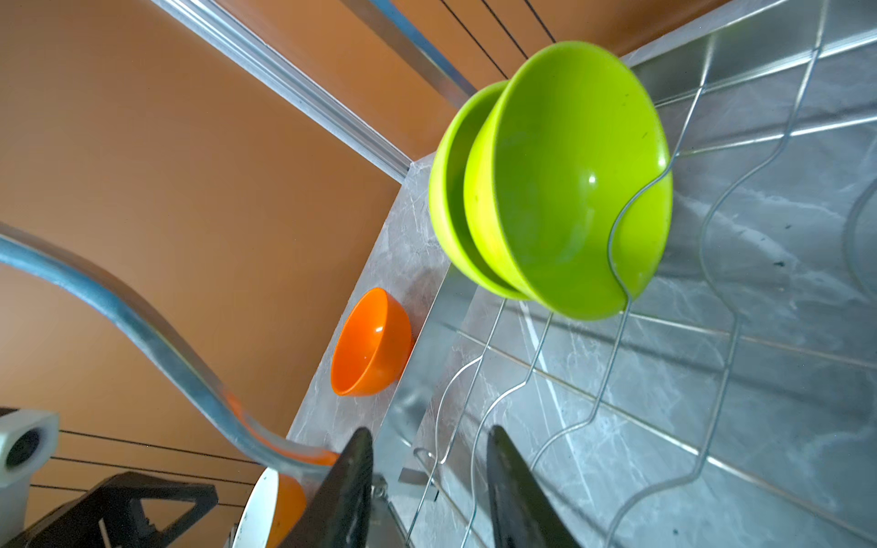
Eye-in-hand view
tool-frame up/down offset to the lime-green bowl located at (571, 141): 7 centimetres up
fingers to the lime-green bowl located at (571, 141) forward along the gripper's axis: 12 centimetres
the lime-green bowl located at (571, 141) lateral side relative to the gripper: right
